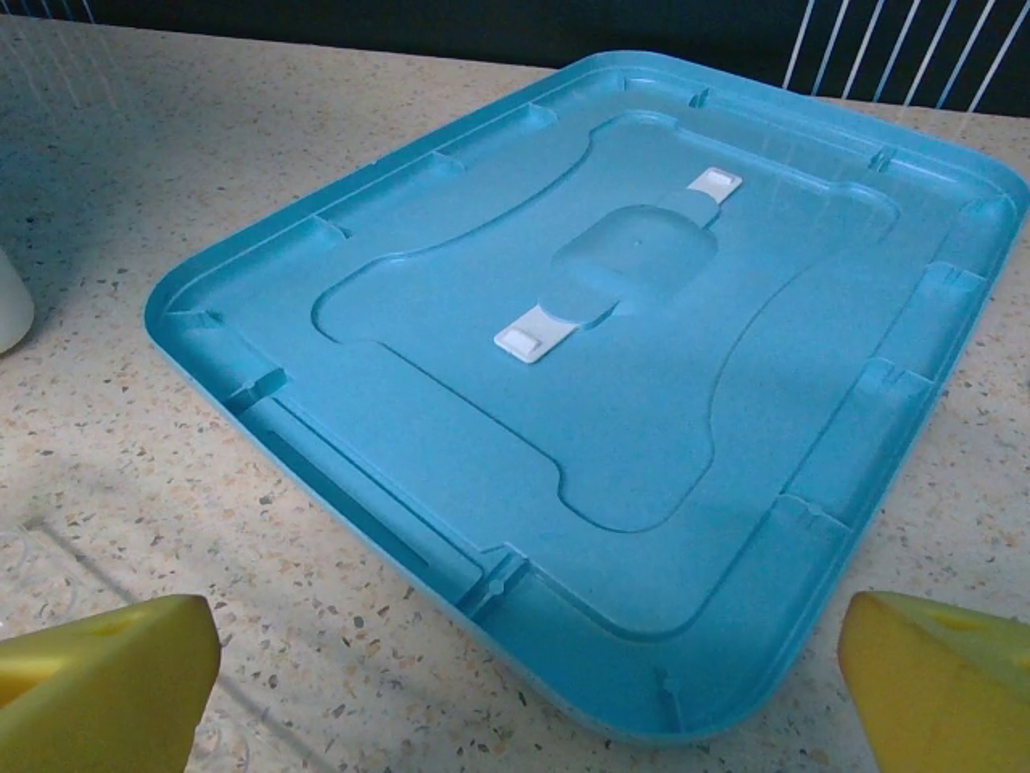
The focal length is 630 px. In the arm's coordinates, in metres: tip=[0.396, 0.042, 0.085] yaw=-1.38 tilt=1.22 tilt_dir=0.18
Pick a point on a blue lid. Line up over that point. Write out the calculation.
Blue lid: at (628, 355)
Where the gripper would land: (515, 759)
Gap right in the image ≈ 0.041 m
Gap up in the image ≈ 0.129 m
Image right, in the arm's axes = (cos(yaw), sin(yaw)) = (cos(-1.38), sin(-1.38)) = (0.190, -0.982)
Image up, in the arm's axes = (-sin(yaw), cos(yaw)) = (0.982, 0.190)
Move = gap right × image right + gap up × image up = 0.041 × (0.190, -0.982) + 0.129 × (0.982, 0.190) = (0.134, -0.016) m
New position = tip + move = (0.396, 0.042) + (0.134, -0.016) = (0.530, 0.026) m
Distance to move = √(0.134² + (-0.016)²) = 0.135 m
Lined up already (within 0.02 m)? 0.135 ≥ 0.02, so no
